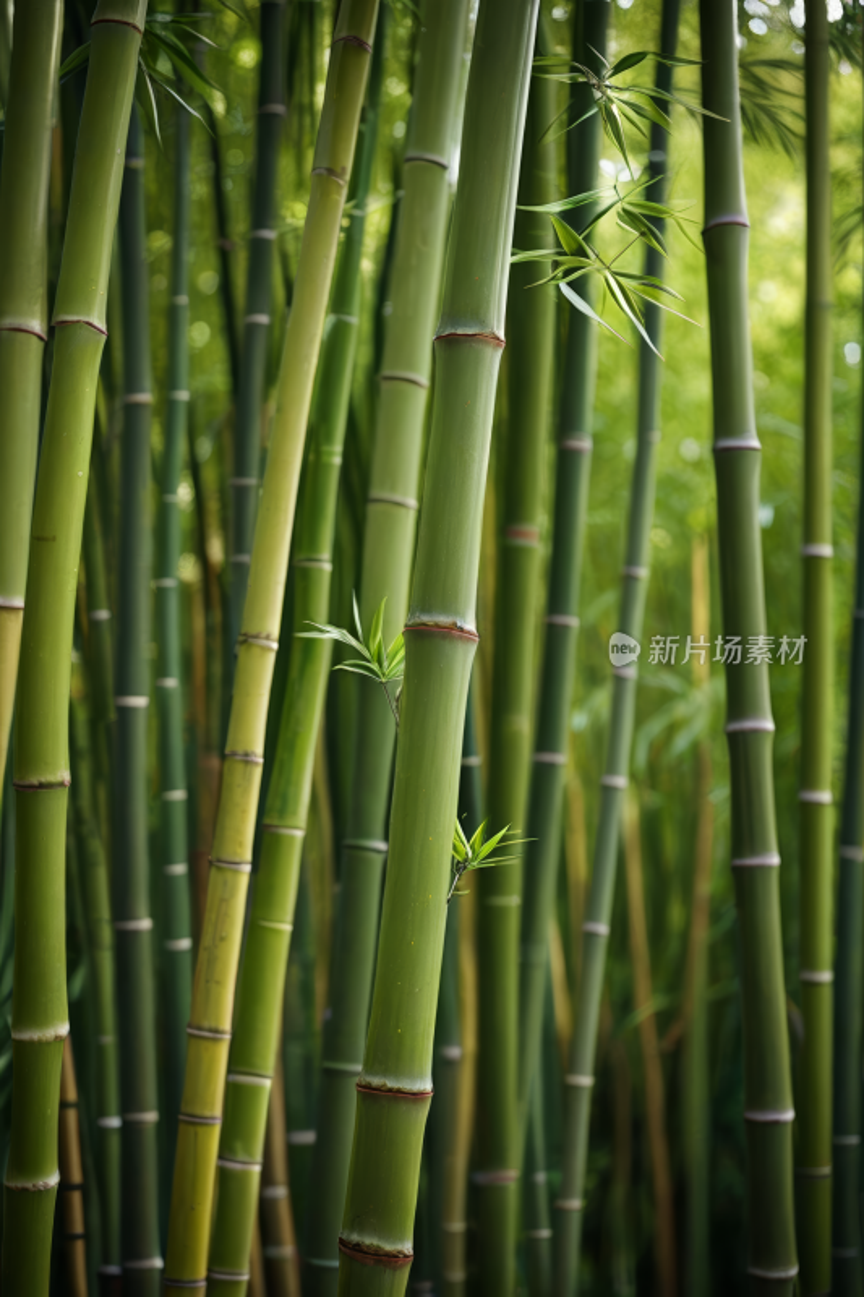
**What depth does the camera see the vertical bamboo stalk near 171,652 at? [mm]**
2477 millimeters from the camera.

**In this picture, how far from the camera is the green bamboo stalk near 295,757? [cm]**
Around 203.8 centimeters.

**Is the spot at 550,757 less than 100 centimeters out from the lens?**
no

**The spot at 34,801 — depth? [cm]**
172.4 centimeters.

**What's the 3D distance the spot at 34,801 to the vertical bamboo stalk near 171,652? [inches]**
Around 30.5 inches, point to point.

